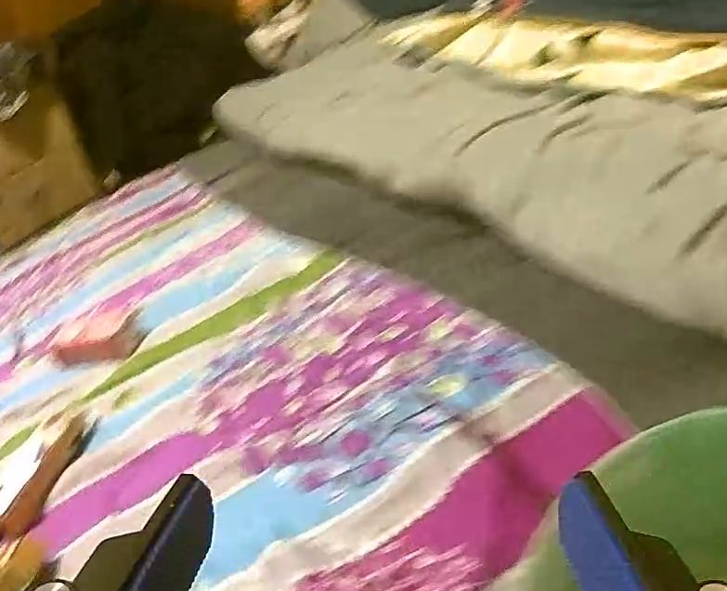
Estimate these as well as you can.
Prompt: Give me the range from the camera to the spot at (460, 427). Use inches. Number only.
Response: 15.3

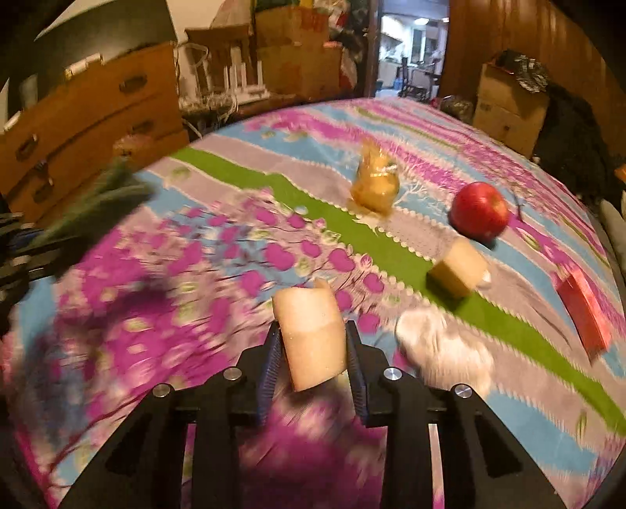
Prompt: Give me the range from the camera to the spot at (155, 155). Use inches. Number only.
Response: 27.0

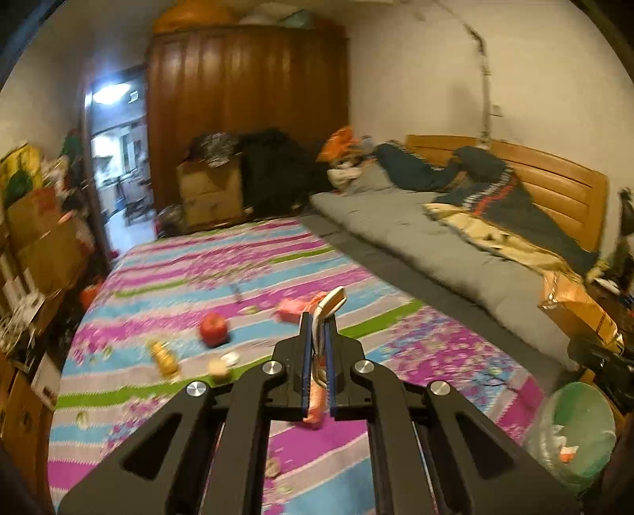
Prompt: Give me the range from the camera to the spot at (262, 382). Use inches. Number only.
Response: 2.9

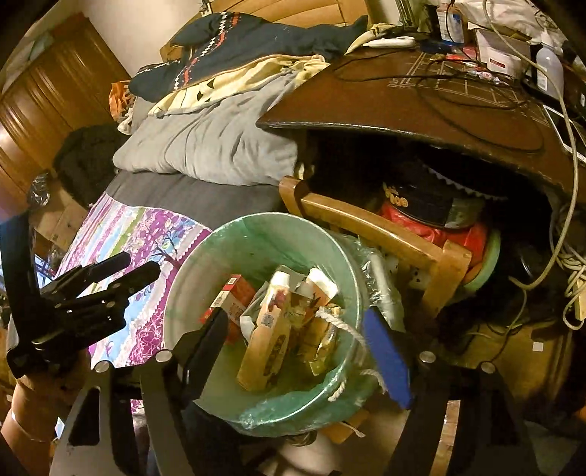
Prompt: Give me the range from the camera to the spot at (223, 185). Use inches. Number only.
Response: 18.5

